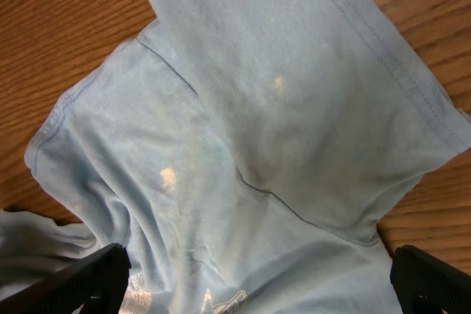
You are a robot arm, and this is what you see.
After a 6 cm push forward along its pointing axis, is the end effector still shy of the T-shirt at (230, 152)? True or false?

true

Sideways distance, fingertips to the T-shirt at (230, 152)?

left 0.021 m

